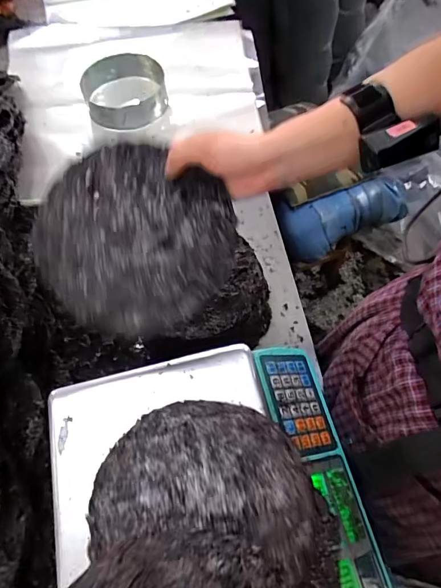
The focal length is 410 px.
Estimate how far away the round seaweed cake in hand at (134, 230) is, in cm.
41.7
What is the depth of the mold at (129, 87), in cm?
89.3
